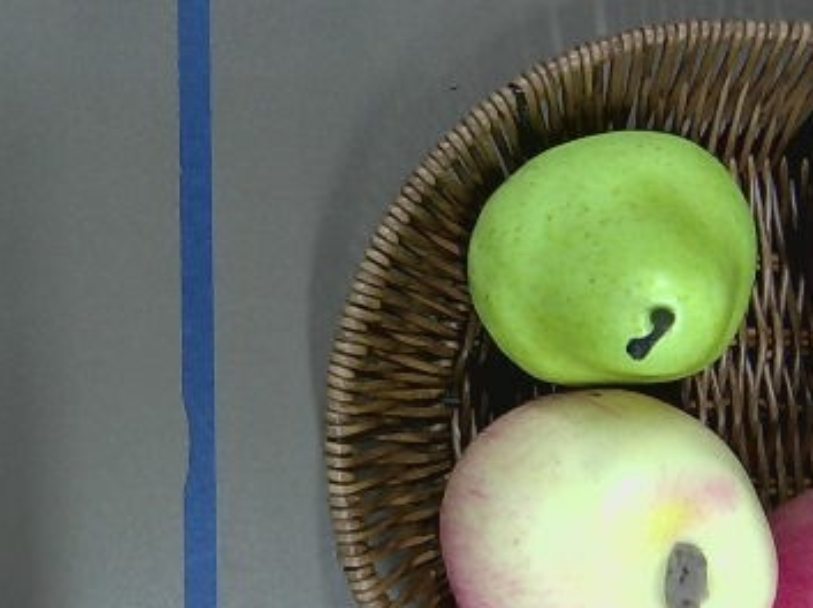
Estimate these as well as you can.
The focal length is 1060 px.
Input: To get the green pear out of the picture by the shortest sideways route, do I slide it right or left?
Output: right
Input: From the middle of the image, which direction, right or left, should a sideways sweep go so that it reaches the border having never met the green pear?
Output: left
